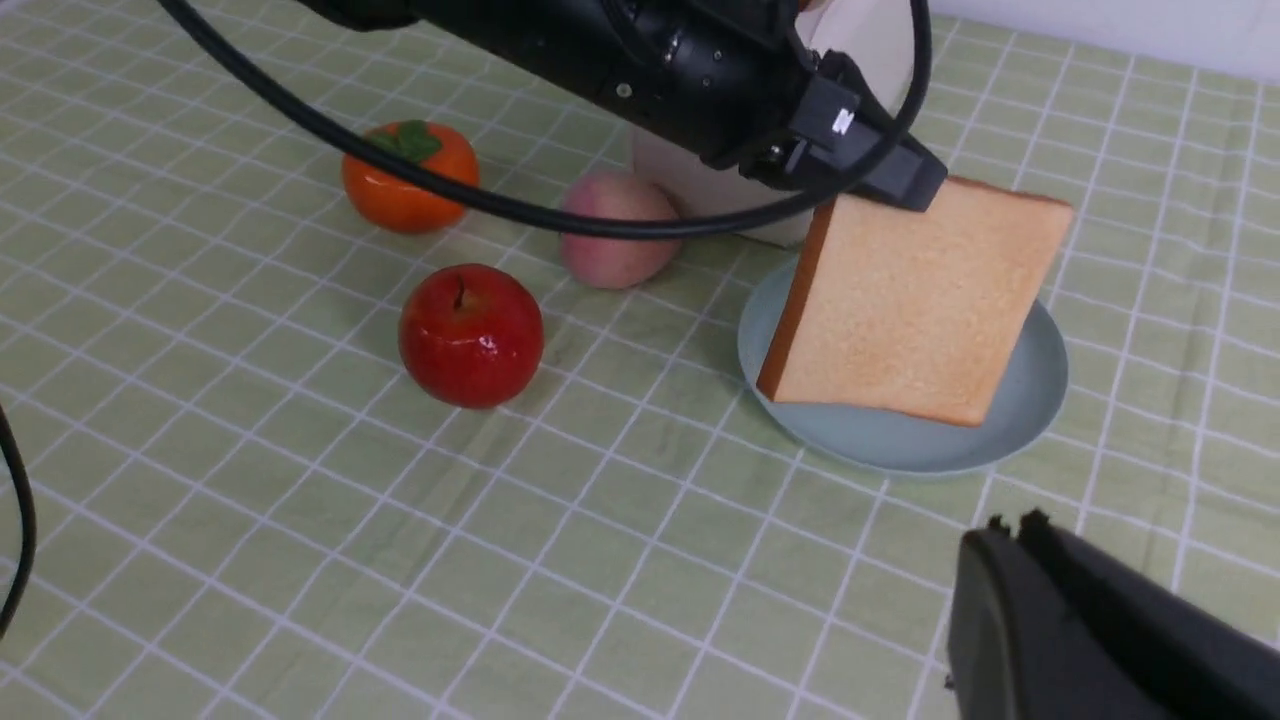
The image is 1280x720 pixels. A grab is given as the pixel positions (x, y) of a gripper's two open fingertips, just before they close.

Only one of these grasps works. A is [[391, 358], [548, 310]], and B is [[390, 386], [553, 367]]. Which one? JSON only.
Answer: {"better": "A", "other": "slips"}

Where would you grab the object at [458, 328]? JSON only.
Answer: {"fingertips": [[391, 356], [550, 314]]}

